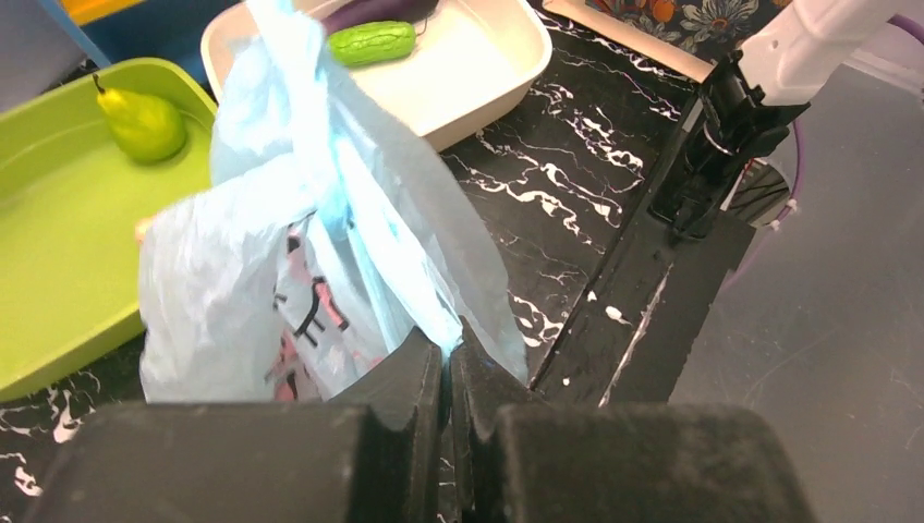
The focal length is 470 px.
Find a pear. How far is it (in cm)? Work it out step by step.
Pixel: (145, 124)
Endpoints: (124, 151), (144, 94)
Size in the image = sqrt((144 - 124)^2 + (151 - 94)^2) = 60 px
Actual size: about 6.9 cm
Depth = focal length * actual size / size in the image = 470 * 6.9 / 60 = 54.0 cm
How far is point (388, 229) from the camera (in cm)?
12.0
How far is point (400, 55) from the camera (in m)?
0.603
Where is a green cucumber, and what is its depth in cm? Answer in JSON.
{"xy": [374, 43], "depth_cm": 58.4}
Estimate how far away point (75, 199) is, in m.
0.535
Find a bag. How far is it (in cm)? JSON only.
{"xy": [376, 255], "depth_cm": 11.8}
